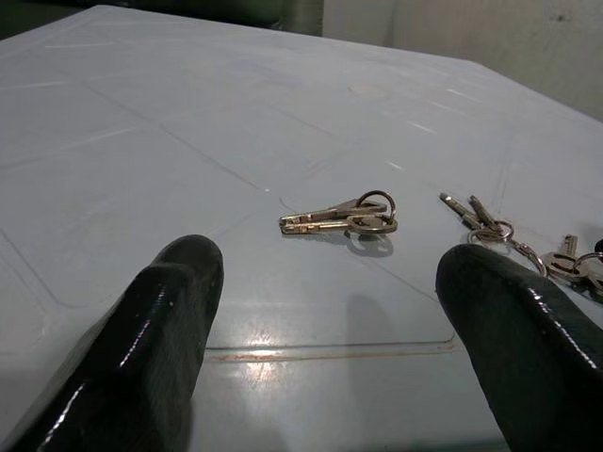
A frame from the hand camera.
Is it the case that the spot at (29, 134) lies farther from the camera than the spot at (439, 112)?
Nope.
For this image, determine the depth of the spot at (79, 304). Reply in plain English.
Maybe 5.0 inches.
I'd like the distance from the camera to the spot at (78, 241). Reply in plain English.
The camera is 6.0 inches from the spot at (78, 241).
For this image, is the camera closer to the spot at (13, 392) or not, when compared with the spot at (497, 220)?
Yep.
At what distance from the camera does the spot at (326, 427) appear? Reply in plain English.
4.4 inches.
